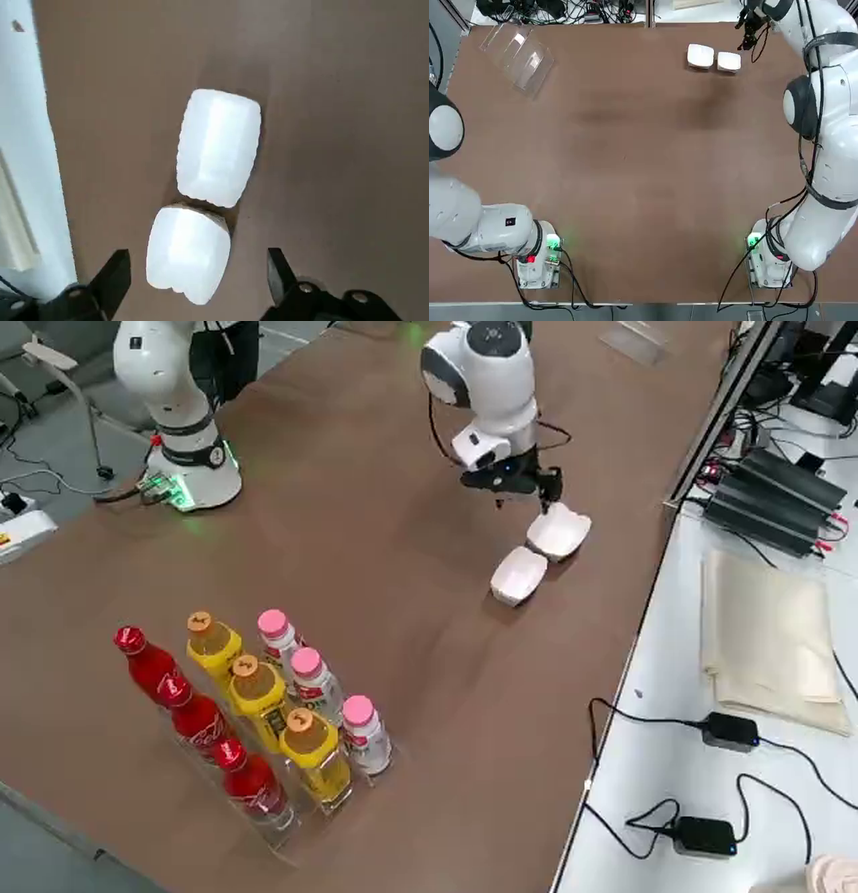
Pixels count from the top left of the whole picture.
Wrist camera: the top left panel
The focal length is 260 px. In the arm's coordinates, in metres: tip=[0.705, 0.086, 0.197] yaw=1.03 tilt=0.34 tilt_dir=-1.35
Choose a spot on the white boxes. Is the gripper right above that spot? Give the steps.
White boxes: pixel (219, 147)
Going straight down, the gripper lands at: (240, 167)
Error right in the picture ≈ -0.025 m
Error up in the picture ≈ 0.021 m
Picture right, in the arm's axes = (cos(yaw), sin(yaw)) = (cos(1.03), sin(1.03)) = (0.515, 0.857)
Picture up, in the arm's axes = (-sin(yaw), cos(yaw)) = (-0.857, 0.515)
Move = error right × picture right + error up × picture up = -0.025 × (0.515, 0.857) + 0.021 × (-0.857, 0.515) = (-0.031, -0.011) m
Goal = tip + move = (0.705, 0.086) + (-0.031, -0.011) = (0.674, 0.075) m
Distance to move = √((-0.031)² + (-0.011)²) = 0.033 m
Lined up (within 0.02 m)? 0.033 ≥ 0.02, so no
